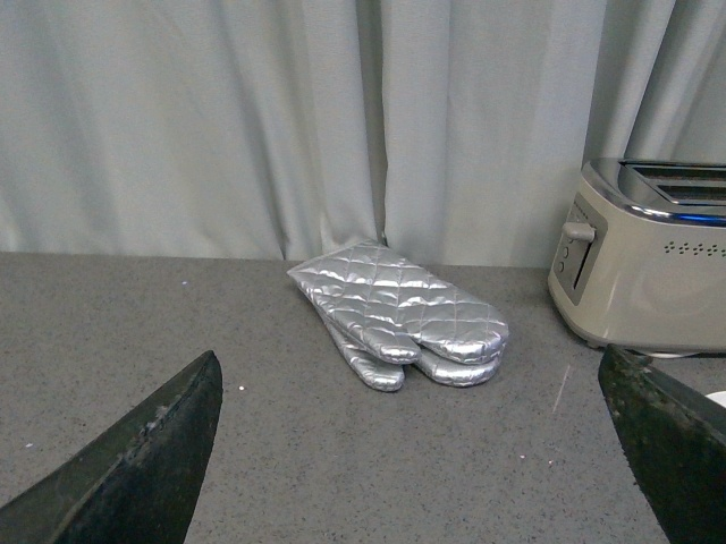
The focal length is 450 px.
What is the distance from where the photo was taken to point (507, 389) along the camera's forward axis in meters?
0.479

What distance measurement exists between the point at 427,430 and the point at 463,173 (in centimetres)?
35.0

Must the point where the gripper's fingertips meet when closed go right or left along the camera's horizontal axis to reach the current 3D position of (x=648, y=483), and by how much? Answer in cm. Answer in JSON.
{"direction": "right", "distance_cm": 4.3}

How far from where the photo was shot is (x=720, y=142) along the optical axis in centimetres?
57.7

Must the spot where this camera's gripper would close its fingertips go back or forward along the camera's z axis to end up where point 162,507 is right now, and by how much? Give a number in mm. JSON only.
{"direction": "back", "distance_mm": 27}

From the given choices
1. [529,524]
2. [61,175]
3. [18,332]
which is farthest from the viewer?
[61,175]

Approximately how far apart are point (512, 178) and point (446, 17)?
0.221 meters

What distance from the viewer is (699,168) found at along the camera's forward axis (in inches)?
20.86

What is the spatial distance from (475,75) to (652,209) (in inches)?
10.06

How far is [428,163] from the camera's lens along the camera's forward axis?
0.589 metres

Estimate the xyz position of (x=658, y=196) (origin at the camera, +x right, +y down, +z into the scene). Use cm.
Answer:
(30.2, -8.4, 45.9)

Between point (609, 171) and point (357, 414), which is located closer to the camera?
point (357, 414)

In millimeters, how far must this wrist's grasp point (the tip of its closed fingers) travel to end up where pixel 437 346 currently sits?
387

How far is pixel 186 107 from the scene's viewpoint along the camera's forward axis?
56.9 centimetres

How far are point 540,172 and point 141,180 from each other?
0.546m

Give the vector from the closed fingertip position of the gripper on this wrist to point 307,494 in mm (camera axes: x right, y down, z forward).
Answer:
(-55, 160, 270)

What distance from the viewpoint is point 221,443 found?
16.16 inches

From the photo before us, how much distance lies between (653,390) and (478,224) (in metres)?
0.595

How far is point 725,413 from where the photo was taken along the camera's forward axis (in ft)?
0.246

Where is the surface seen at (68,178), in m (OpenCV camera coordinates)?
(-0.409, -0.140, 0.624)

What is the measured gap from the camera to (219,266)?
0.666 metres

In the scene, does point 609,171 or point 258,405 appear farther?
point 609,171

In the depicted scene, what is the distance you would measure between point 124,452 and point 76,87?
646 mm

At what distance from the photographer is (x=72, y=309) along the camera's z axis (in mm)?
569

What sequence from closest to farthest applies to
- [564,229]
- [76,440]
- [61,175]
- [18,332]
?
[76,440] → [564,229] → [18,332] → [61,175]

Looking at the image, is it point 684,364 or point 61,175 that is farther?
point 61,175

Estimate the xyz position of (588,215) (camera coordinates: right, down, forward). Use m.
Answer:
(0.249, -0.070, 0.498)
